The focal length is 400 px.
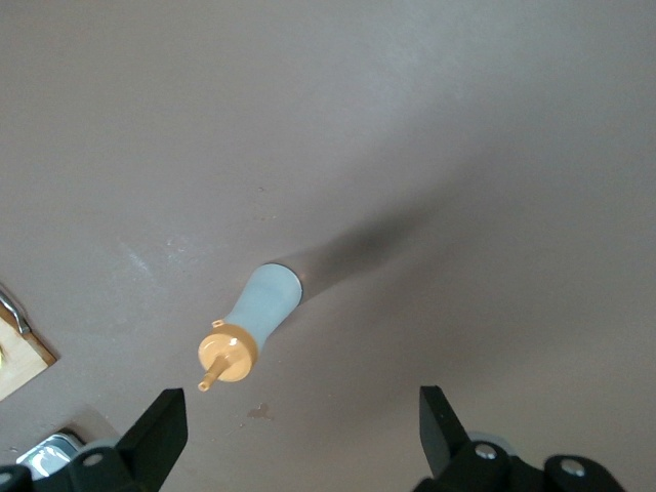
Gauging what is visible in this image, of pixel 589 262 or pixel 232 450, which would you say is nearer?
pixel 589 262

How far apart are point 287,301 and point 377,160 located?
0.193 m

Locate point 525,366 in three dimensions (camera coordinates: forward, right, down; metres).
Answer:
(0.489, 0.242, 0.148)

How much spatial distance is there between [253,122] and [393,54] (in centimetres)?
16.8

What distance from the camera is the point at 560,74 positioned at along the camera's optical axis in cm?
38.0

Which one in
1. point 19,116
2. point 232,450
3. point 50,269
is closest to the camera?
point 19,116

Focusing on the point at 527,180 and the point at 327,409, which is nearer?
the point at 527,180

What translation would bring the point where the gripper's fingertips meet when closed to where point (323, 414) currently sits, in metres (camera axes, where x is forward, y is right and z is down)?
(0.409, 0.001, 0.182)

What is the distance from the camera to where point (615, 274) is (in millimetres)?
432

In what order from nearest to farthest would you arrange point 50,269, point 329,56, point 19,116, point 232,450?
point 329,56 < point 19,116 < point 50,269 < point 232,450

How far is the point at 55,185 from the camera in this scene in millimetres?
526

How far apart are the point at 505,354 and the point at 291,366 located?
11.07 inches

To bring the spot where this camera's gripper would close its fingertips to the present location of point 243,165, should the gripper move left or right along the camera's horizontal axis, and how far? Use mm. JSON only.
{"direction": "left", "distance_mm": 92}

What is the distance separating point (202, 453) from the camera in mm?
647

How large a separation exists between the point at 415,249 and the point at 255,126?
0.232 metres

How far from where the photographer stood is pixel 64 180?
0.522m

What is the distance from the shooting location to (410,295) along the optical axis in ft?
1.594

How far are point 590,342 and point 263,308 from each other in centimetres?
38.3

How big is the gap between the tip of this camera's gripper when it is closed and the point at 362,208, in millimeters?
319

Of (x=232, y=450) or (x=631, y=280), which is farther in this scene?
(x=232, y=450)

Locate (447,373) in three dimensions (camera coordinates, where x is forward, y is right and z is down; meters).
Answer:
(0.513, 0.152, 0.163)

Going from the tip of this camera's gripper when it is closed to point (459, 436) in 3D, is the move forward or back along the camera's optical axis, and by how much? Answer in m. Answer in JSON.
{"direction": "back", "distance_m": 0.050}

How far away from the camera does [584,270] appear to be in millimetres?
437

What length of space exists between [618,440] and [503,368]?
175mm

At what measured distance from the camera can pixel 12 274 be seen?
1.944ft

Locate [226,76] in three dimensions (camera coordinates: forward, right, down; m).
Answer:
(0.439, -0.116, -0.191)

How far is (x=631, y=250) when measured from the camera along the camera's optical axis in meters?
0.421
